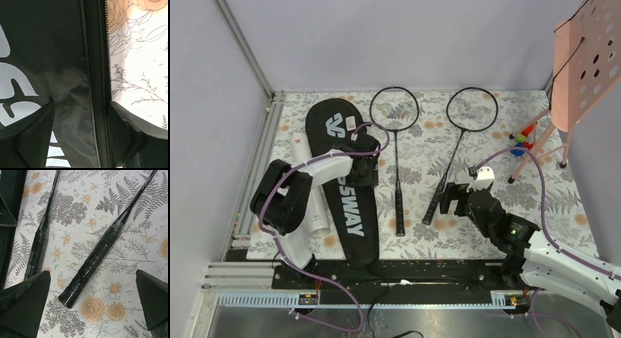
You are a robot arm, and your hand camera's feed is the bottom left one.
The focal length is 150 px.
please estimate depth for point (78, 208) The camera is 31.9 centimetres from point (78, 208).
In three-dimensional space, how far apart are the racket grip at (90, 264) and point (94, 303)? I'd say 6.9 centimetres.
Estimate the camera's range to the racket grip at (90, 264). Close to 25.4 centimetres.
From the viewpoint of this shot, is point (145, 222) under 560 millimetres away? Yes
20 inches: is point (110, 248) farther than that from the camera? No
